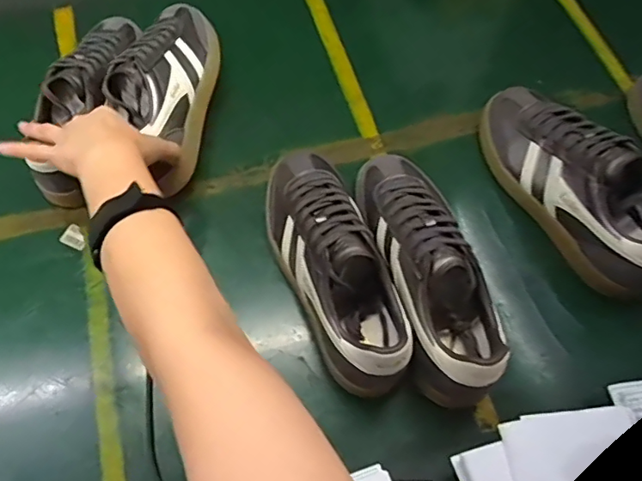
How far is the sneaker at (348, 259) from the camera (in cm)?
51.1
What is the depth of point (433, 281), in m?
0.46
